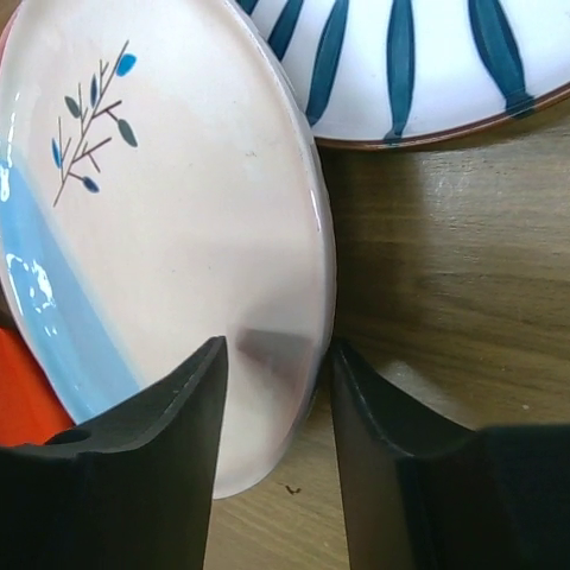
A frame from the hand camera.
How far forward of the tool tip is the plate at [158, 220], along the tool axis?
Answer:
Close to 53 millimeters.
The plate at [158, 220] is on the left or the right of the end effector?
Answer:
From what I can see, left.
